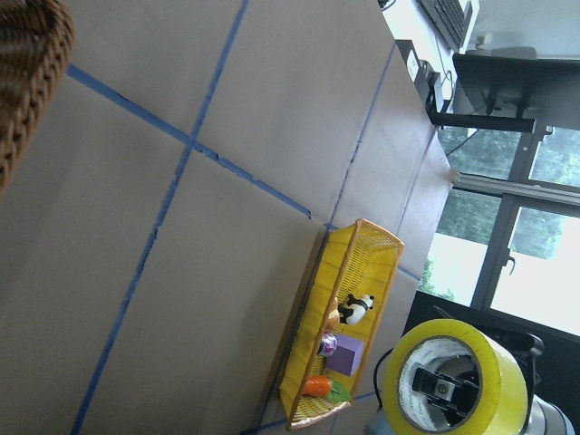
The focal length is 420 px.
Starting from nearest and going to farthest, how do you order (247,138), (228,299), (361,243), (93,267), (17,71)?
1. (17,71)
2. (93,267)
3. (247,138)
4. (228,299)
5. (361,243)

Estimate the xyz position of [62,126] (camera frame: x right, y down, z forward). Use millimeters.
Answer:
(-193, -79, 356)

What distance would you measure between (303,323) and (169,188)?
0.42 metres

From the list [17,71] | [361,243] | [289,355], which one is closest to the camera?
[17,71]

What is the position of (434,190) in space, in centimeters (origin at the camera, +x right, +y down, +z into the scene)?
(46.6, -9.5, 136.4)

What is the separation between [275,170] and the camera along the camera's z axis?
62.2 cm

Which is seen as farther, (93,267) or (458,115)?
(458,115)

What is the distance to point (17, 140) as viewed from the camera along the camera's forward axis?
27.5 cm

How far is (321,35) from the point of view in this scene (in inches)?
25.08

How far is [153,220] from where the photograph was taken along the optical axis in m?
0.46

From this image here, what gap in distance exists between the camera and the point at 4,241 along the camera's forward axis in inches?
13.37

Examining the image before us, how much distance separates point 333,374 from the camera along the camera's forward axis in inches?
36.51

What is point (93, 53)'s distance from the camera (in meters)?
0.36

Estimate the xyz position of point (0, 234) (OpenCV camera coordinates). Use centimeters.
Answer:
(-23.2, 1.1, 33.6)

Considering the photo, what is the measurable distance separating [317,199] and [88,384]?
453 millimetres

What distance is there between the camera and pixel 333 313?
792 millimetres

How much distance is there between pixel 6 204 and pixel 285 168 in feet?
1.26

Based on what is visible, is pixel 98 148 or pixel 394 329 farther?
pixel 394 329

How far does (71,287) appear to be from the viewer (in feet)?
1.30

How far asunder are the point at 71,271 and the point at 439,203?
4.200 feet

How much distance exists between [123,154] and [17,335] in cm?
18.6

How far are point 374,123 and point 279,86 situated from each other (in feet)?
1.12

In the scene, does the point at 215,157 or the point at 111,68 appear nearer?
the point at 111,68
